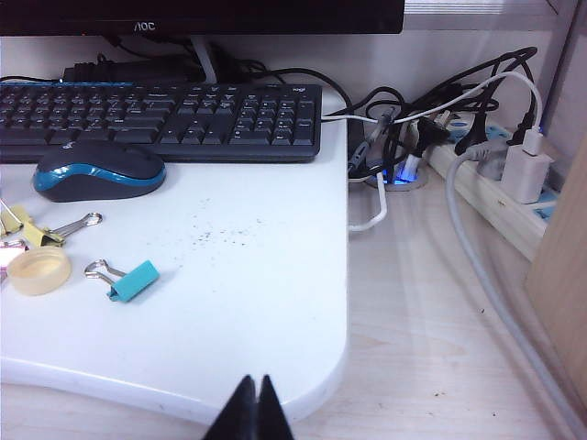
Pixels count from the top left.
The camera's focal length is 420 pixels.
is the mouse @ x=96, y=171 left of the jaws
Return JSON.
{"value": true}
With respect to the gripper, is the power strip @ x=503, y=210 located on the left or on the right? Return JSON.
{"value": "right"}
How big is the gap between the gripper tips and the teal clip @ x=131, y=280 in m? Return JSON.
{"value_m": 0.163}
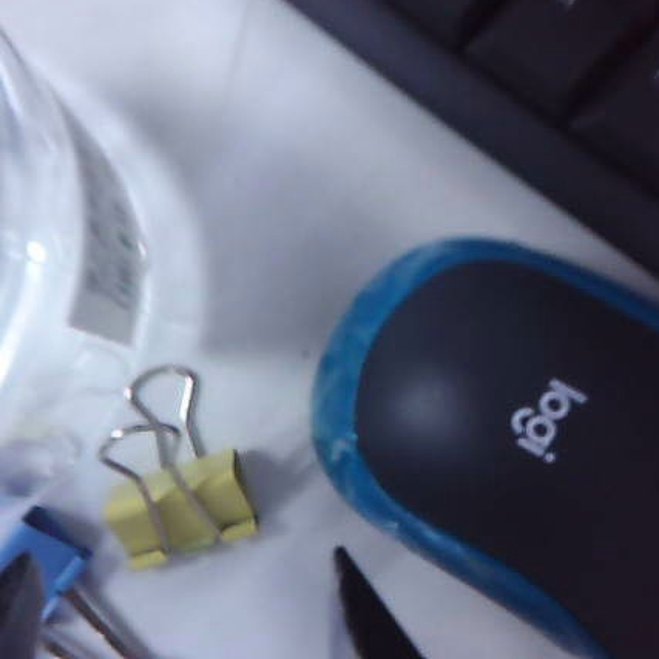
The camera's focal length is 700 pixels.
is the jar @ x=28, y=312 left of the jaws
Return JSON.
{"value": true}
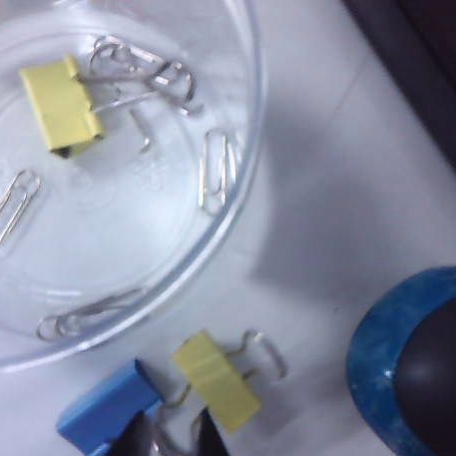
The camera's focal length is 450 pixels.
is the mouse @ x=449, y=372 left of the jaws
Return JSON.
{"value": false}
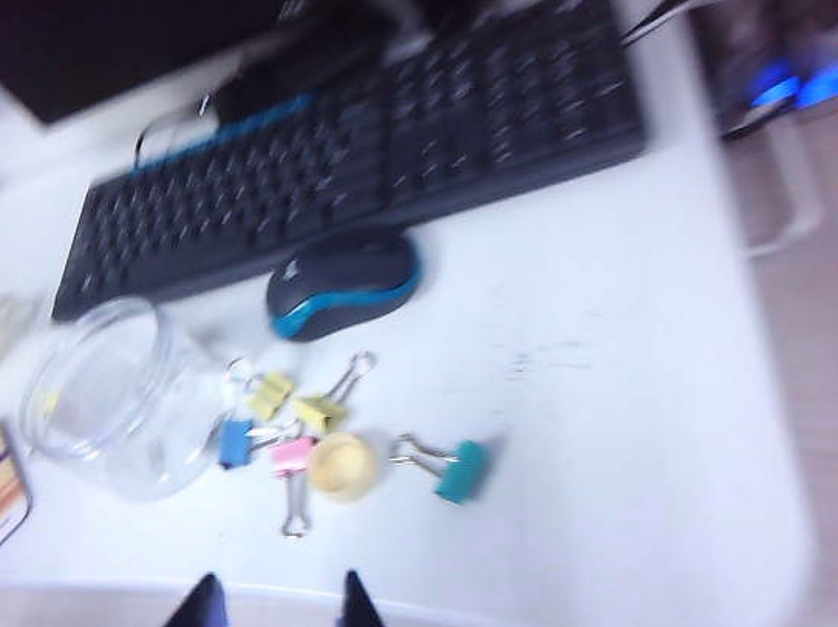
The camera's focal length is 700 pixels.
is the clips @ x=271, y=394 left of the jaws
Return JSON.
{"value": true}
